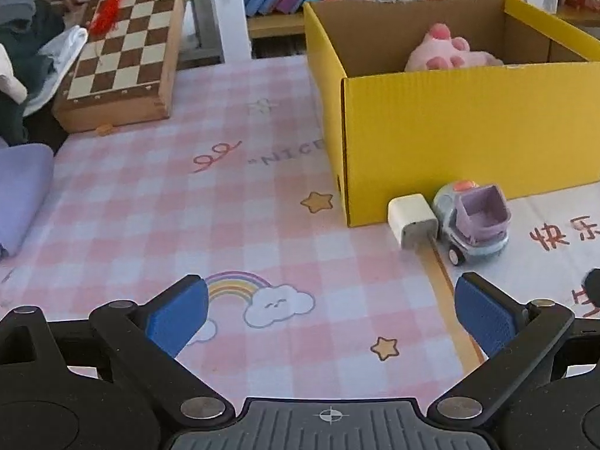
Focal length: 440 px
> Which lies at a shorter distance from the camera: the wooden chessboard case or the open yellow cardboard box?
the open yellow cardboard box
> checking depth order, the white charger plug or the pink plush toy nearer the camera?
the white charger plug
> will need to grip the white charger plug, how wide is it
approx. 0.031 meters
